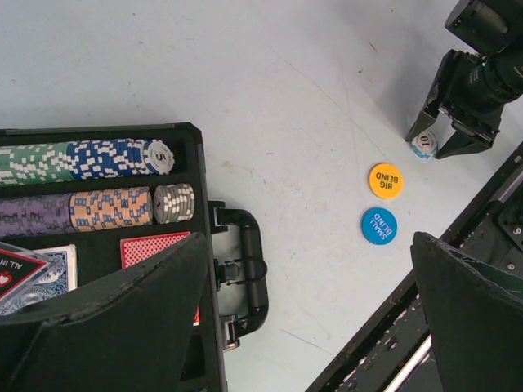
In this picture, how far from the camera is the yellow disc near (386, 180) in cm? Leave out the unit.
48.3

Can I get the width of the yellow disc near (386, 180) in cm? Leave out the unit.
5.0

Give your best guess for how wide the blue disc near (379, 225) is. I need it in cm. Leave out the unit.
5.2

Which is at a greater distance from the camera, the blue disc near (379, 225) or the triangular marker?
blue disc

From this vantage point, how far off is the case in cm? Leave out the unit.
37.6

